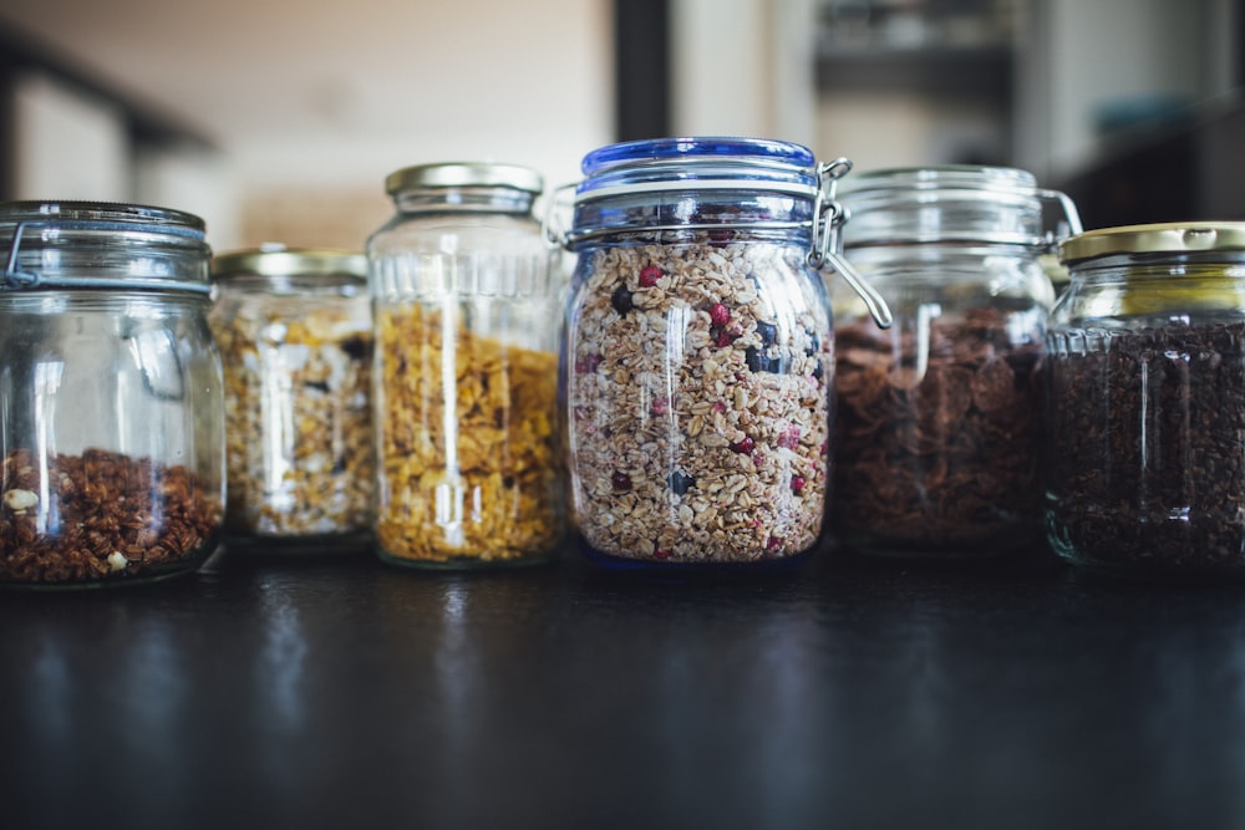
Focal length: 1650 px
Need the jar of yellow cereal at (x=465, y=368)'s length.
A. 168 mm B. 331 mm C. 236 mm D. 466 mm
A
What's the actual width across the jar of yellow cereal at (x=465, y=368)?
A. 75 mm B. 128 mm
A
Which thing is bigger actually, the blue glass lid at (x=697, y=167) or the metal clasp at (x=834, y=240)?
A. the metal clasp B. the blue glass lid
B
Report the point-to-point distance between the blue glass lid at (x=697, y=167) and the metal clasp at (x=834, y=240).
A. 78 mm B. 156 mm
A
